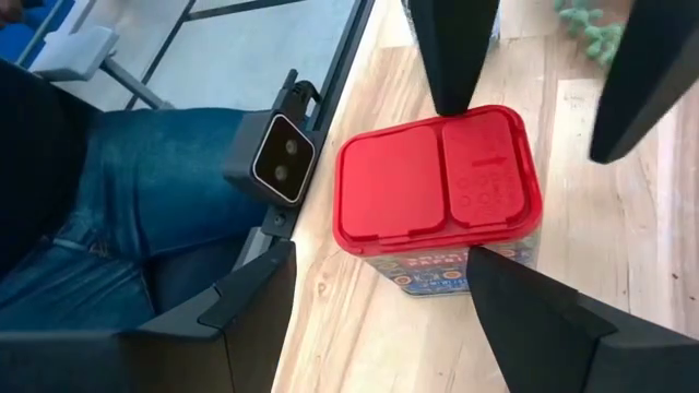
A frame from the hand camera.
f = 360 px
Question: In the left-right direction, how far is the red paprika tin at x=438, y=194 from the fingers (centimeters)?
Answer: 1.6 centimeters right, approximately.

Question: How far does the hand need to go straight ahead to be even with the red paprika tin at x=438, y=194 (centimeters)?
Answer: Estimated 0.8 centimeters.

